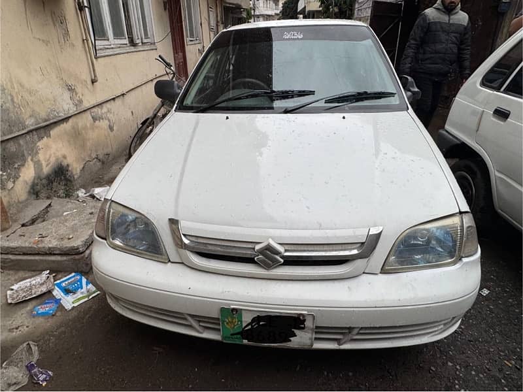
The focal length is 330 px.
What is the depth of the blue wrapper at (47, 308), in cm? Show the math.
Endpoints: (33, 308), (58, 306)
Physical size: about 16.3 cm
Size in pixels = sqrt((58 - 33)^2 + (308 - 306)^2) = 25 px
Distance = focal length * physical size / size in pixels = 330 * 16.3 / 25 = 215.2 cm
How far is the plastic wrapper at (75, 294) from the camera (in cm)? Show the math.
Endpoints: (56, 298), (89, 281)
Physical size: about 25.5 cm
Size in pixels = sqrt((89 - 56)^2 + (298 - 281)^2) = 37 px
Distance = focal length * physical size / size in pixels = 330 * 25.5 / 37 = 227.4 cm
